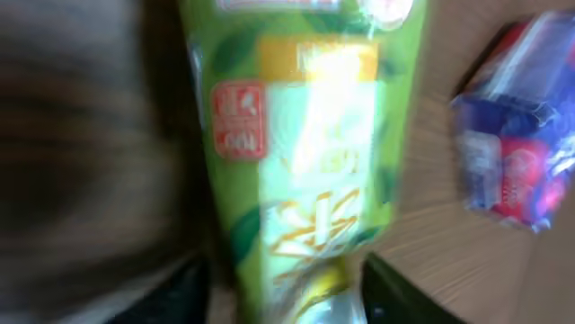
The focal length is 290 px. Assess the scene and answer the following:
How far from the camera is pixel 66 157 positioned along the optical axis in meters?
0.077

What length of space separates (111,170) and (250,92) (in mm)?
51

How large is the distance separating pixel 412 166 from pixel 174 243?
157 mm

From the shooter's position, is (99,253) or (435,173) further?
(435,173)

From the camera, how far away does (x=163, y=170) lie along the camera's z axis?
0.305 ft

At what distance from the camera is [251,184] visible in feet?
0.227

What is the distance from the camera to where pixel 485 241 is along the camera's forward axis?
341 mm

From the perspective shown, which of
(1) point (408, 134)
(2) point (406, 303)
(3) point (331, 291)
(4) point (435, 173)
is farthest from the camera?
(4) point (435, 173)

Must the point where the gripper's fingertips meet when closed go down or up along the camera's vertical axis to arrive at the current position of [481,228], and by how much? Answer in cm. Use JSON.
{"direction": "down", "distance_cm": 3.9}

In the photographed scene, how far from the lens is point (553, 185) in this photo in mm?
205

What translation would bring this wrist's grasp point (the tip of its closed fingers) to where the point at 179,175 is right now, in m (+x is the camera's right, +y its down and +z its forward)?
(-0.035, -0.030, 0.002)

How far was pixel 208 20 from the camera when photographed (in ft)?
0.202

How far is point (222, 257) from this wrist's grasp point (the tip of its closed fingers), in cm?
3.2

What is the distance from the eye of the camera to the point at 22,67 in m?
0.068

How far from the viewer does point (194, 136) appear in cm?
9.7

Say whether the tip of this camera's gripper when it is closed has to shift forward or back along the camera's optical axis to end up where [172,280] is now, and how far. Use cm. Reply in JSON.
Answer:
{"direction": "back", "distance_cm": 2.3}

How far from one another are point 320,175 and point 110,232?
0.215ft

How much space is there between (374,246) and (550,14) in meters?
0.217

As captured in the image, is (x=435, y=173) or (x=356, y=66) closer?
(x=356, y=66)

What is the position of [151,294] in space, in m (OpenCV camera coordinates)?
(-0.030, 0.030, 0.065)

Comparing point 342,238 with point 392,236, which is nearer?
point 342,238

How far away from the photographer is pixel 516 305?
553mm

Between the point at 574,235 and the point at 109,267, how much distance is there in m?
0.746

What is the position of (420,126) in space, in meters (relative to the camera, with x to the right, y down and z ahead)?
(0.088, -0.022, 0.189)

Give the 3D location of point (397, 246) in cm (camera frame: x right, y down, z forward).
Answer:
(7.9, 6.0, 20.5)

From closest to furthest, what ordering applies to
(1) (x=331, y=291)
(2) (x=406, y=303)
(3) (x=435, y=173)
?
1. (2) (x=406, y=303)
2. (1) (x=331, y=291)
3. (3) (x=435, y=173)

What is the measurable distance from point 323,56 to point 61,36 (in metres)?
0.064
